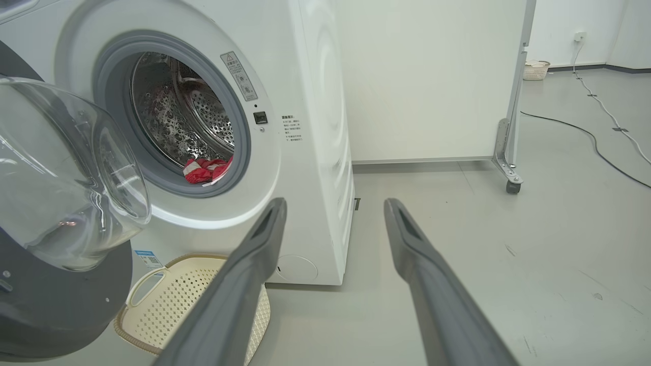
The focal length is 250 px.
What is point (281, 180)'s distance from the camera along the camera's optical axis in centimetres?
47.4

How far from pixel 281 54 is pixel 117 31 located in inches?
10.34

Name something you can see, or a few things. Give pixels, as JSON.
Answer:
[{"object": "cable", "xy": [595, 144]}]

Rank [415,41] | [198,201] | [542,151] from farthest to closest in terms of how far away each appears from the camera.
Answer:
1. [542,151]
2. [415,41]
3. [198,201]

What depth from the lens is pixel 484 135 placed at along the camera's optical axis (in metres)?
0.91

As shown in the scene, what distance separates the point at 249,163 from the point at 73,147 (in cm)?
25.1

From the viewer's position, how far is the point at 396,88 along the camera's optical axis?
0.89m

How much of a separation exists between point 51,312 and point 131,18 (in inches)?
16.11

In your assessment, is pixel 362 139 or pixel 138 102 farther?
pixel 362 139

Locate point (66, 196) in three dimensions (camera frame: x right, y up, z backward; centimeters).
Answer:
(-30.2, 0.6, -28.0)

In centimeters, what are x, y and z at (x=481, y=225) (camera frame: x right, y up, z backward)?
(47.7, -7.1, -74.5)

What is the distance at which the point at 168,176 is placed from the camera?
563 mm

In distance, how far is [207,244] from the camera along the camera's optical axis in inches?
23.92

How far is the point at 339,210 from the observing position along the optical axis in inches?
23.96

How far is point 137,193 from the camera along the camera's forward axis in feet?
1.22

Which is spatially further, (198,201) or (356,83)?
(356,83)

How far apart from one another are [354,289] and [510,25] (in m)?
0.93

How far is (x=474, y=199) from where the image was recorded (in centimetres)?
85.8
